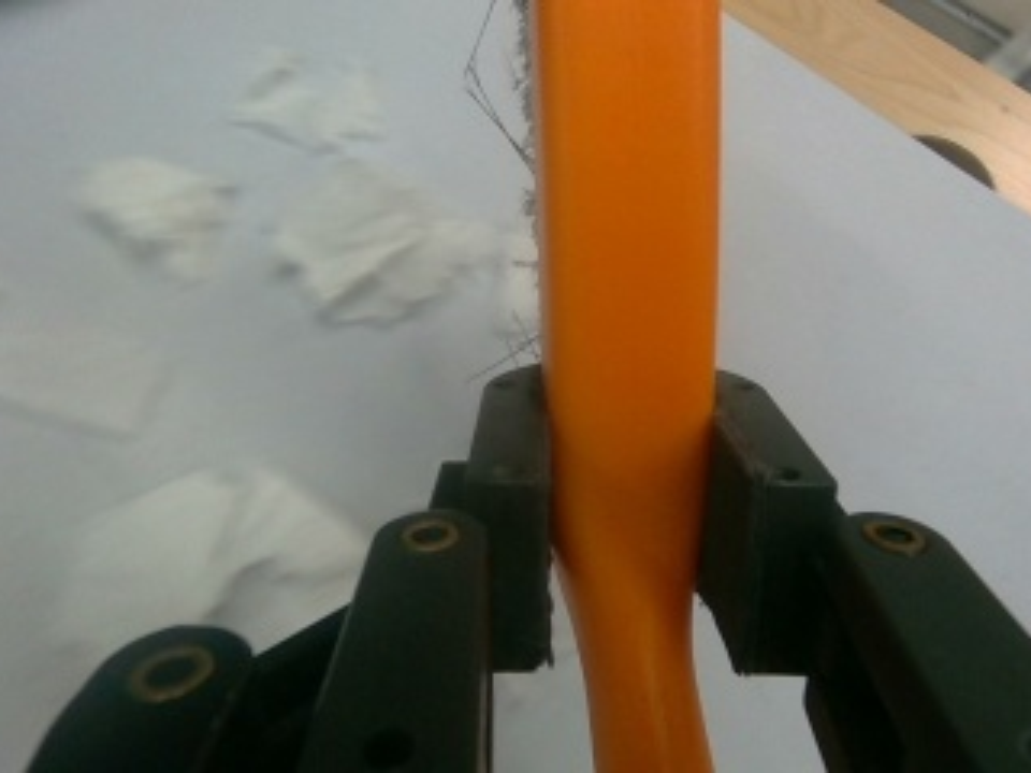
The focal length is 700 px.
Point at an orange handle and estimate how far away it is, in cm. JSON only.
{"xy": [626, 53], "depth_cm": 7.8}
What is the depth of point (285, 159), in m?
0.247
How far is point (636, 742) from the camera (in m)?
0.094
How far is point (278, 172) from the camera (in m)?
0.245
